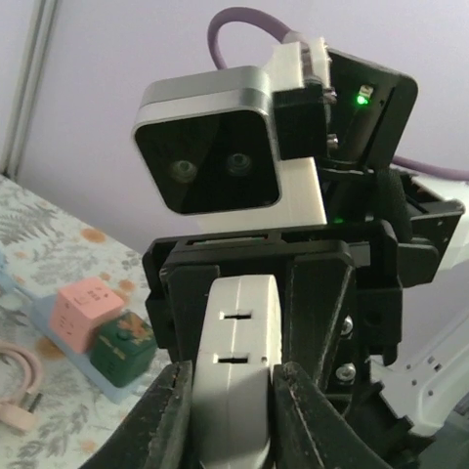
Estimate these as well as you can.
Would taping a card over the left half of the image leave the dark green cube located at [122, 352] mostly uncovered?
no
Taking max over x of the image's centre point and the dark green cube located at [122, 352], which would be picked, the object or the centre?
the centre
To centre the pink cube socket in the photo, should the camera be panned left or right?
left
